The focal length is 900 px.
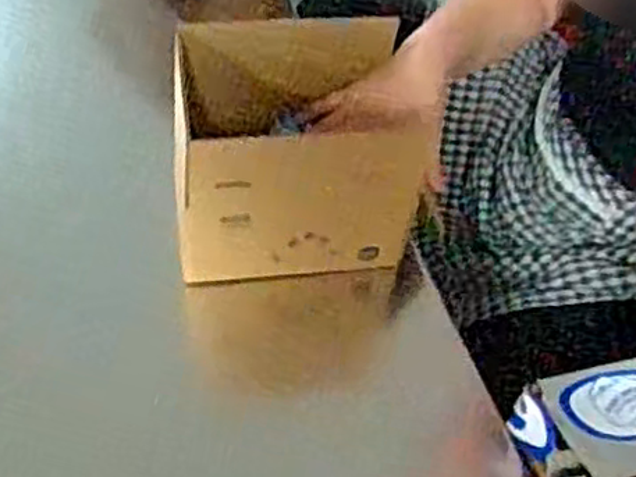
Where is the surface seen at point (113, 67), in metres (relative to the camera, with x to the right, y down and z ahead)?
(-0.430, -0.355, 1.865)

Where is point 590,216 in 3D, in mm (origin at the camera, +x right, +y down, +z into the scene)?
(327, -25, 1134)

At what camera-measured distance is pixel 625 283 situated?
109.2 cm

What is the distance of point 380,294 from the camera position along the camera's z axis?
1.023m

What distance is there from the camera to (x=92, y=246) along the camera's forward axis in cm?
184.9

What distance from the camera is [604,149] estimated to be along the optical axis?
3.720 ft

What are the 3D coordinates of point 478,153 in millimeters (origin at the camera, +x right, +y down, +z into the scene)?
(214, -114, 1266)

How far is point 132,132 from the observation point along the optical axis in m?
1.872

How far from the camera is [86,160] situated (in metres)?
1.939

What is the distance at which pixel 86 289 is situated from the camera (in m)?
1.754

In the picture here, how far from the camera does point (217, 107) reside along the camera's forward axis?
99.5cm

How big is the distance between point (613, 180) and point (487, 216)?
0.556 ft

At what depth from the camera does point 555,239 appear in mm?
1158
